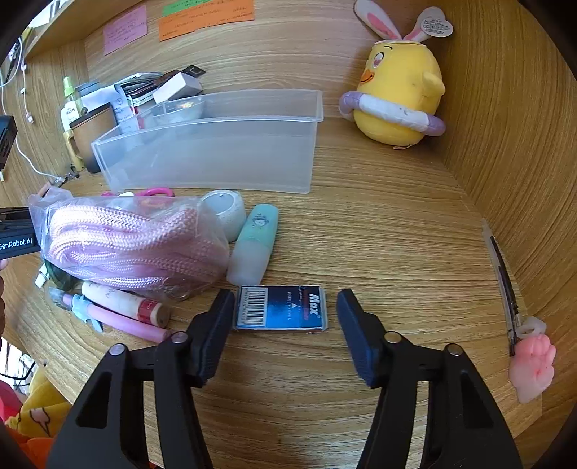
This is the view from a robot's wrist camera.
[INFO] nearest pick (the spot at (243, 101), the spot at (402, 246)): The spot at (402, 246).
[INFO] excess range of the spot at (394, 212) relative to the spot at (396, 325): 7 cm.
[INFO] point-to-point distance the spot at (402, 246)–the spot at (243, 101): 28 cm.
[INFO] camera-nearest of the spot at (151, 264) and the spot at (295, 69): The spot at (151, 264).
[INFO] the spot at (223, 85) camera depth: 36 cm.
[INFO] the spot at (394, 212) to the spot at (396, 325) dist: 11 cm.
